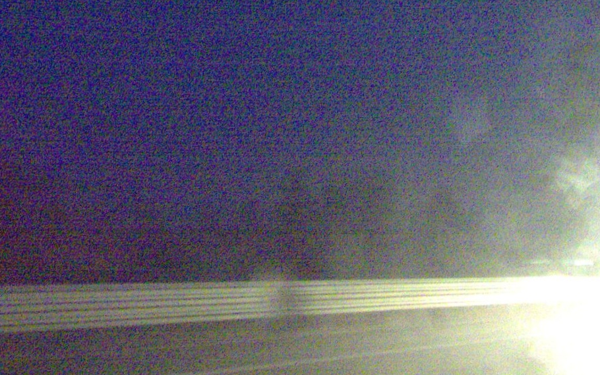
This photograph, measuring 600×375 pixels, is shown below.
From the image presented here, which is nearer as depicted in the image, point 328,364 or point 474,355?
point 328,364

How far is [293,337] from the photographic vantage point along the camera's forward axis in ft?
43.2

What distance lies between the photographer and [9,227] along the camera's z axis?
243ft

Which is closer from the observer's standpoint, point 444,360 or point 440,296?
point 444,360

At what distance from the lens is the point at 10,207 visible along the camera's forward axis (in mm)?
74471

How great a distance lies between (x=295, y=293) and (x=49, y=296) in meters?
4.95

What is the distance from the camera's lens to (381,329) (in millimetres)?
14465

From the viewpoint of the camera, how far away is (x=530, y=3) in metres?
1.07

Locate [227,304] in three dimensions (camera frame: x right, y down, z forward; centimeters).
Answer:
(-141, 224, 1285)

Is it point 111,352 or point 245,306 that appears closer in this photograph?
point 111,352

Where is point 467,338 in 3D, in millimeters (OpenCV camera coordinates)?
(3274, 2825, 12354)

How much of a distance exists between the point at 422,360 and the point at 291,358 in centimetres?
200

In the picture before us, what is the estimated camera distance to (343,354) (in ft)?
33.7

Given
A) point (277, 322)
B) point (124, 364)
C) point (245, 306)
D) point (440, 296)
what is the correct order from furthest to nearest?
point (440, 296), point (277, 322), point (245, 306), point (124, 364)

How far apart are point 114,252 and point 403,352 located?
62194 millimetres

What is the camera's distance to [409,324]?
15099 millimetres

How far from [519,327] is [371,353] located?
551 centimetres

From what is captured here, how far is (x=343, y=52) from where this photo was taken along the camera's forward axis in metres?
1.61

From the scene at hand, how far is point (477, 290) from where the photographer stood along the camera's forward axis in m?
17.4

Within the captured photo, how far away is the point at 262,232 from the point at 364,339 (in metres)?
6.93

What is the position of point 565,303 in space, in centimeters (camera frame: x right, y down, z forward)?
(858, 358, 2038)

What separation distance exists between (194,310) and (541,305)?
37.7 feet

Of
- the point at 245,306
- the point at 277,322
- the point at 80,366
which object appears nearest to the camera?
the point at 80,366
